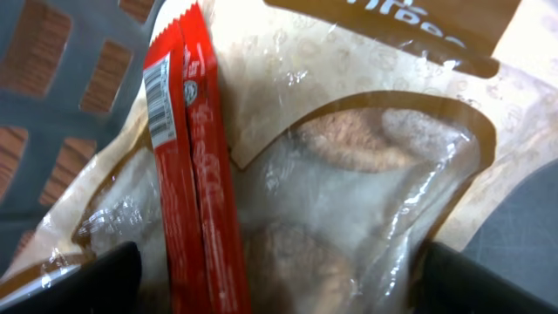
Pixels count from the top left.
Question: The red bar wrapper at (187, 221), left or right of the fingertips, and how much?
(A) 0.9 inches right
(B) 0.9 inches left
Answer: B

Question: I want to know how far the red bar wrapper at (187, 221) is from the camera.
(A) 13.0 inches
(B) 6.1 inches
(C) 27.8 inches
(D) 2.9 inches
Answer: D

